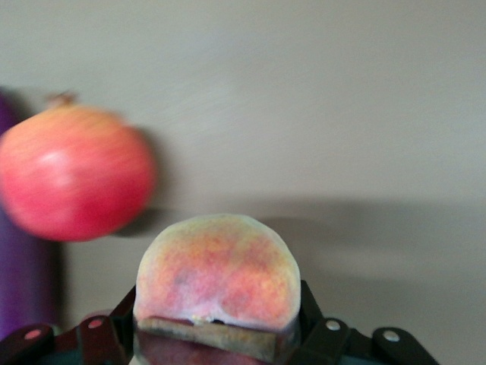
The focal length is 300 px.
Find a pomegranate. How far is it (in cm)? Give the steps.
Location: (78, 172)
Opposite edges: (35, 114), (111, 231)
Size in pixels = √((111 - 35)² + (231 - 114)²) = 140 px
Physical size ≈ 7.4 cm
Depth = focal length · physical size / size in pixels = 300 · 7.4 / 140 = 15.9 cm
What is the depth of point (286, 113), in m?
0.20
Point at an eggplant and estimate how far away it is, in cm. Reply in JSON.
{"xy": [29, 258], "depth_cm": 20.1}
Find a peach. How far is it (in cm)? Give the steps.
Location: (223, 268)
Opposite edges: (140, 263), (299, 276)
Size in pixels = √((299 - 140)² + (276 - 263)²) = 160 px
Physical size ≈ 6.2 cm
Depth = focal length · physical size / size in pixels = 300 · 6.2 / 160 = 11.6 cm
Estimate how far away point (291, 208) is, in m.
0.20
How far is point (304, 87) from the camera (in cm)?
19.3
